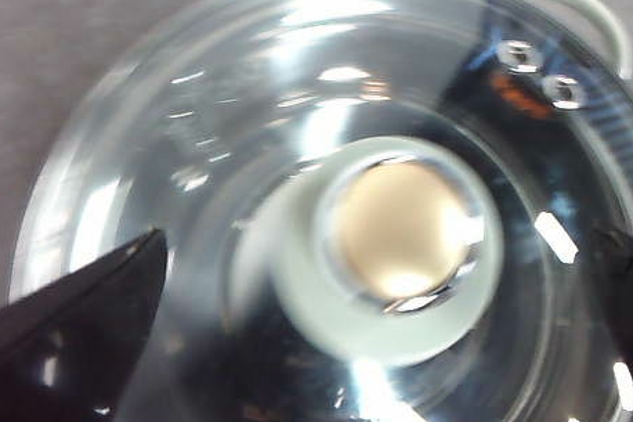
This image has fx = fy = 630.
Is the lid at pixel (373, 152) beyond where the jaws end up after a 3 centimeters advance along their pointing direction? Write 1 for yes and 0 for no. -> 1
